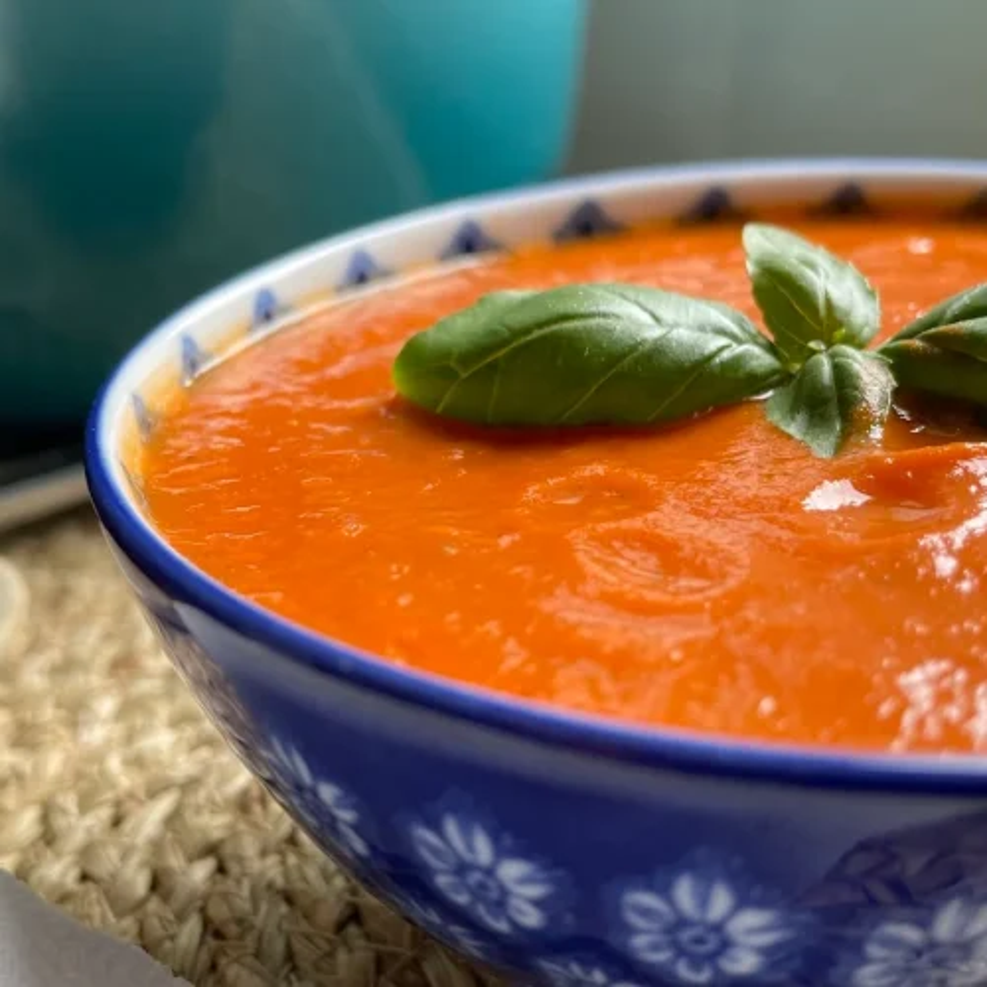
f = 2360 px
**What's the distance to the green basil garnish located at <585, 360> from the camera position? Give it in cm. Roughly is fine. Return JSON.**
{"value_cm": 30}

